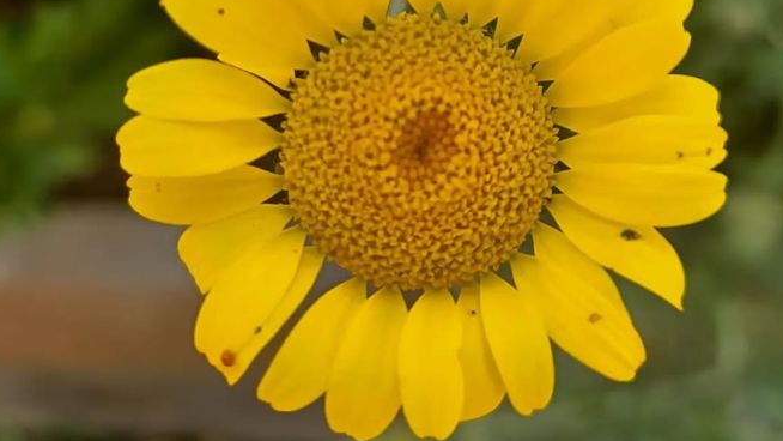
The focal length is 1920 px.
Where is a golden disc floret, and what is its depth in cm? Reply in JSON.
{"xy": [418, 151], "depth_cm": 11.9}
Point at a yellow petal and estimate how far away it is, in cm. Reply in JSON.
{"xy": [645, 193], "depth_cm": 11.4}
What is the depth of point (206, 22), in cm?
11.5
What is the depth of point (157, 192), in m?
0.116
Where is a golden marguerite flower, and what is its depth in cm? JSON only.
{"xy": [424, 145], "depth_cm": 11.9}
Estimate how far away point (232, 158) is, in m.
0.119
